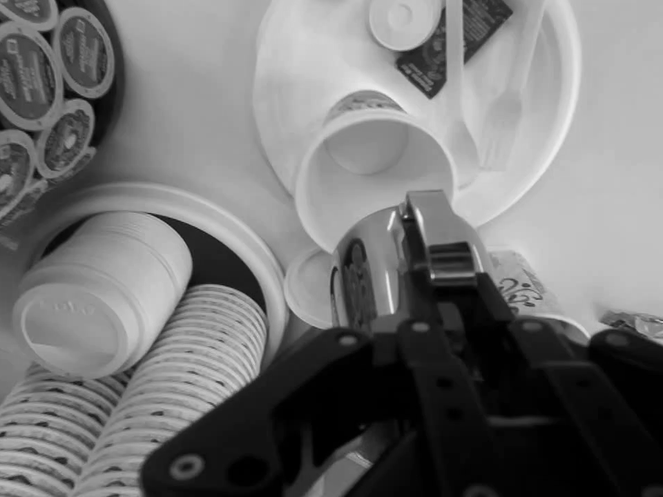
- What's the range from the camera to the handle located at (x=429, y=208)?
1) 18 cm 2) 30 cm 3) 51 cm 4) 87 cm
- 1)
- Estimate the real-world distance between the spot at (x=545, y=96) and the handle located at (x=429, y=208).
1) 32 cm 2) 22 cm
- 2)
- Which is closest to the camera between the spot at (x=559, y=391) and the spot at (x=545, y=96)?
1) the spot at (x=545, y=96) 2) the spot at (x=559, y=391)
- 2)
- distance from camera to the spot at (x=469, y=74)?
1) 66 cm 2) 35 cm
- 2)
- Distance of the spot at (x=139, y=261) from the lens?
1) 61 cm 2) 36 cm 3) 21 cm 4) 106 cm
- 2)
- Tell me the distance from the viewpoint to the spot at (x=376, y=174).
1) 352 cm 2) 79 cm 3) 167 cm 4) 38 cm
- 4)
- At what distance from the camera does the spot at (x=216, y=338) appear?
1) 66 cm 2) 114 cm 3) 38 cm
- 3)
